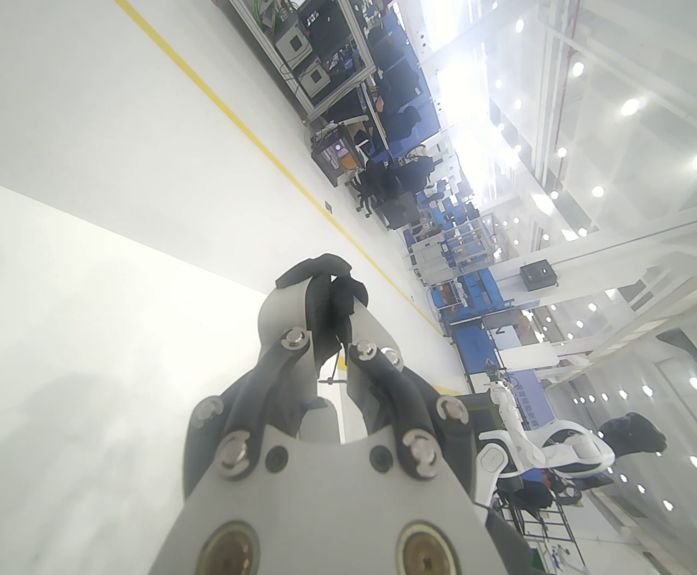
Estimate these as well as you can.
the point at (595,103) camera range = 562 centimetres
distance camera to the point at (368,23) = 243 centimetres
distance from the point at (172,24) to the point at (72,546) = 234 centimetres
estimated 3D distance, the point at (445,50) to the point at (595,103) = 427 centimetres
